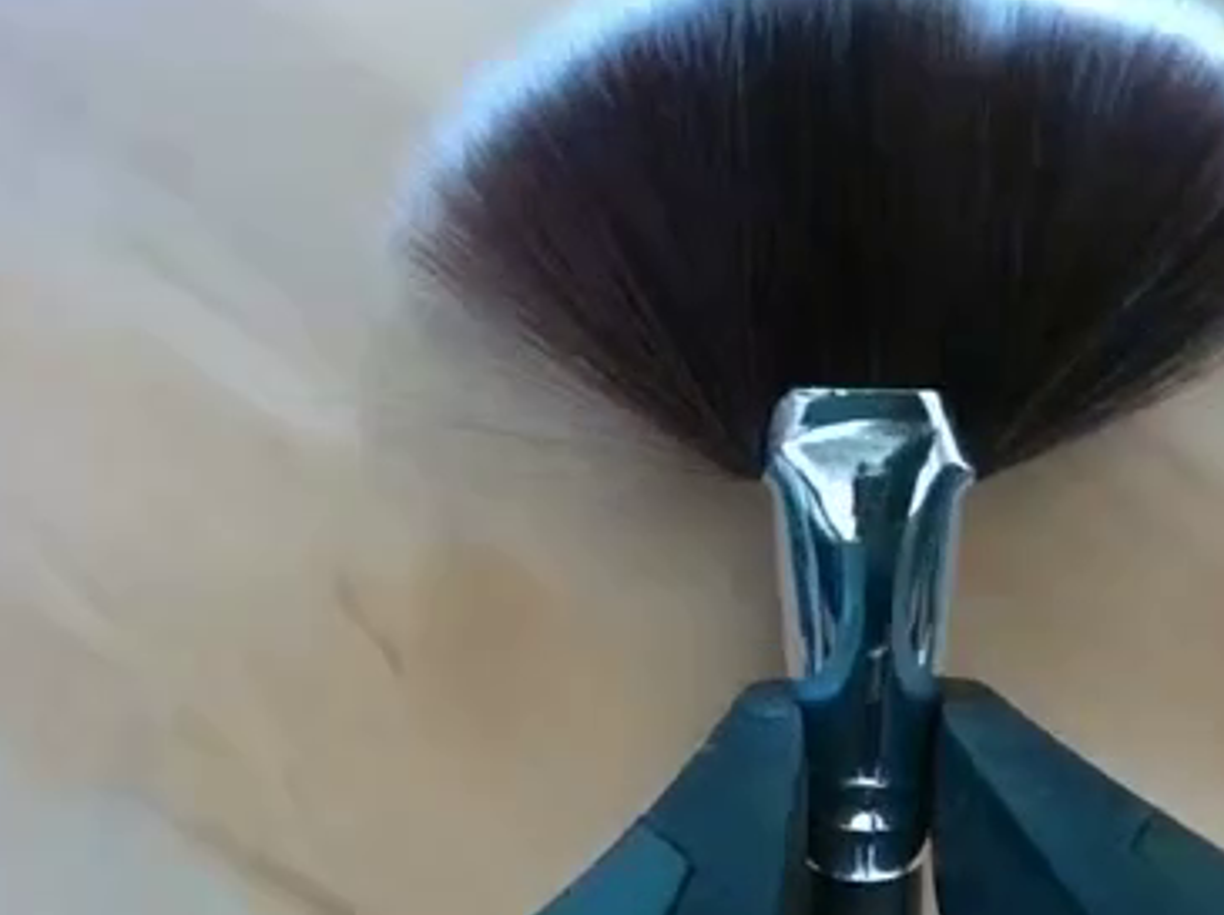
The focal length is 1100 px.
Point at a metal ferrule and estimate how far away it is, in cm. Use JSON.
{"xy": [870, 474], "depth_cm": 8.8}
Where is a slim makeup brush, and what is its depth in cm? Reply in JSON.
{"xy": [876, 202], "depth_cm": 8.9}
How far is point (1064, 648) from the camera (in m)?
0.10
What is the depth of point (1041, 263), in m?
0.09
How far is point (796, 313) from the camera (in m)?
0.09
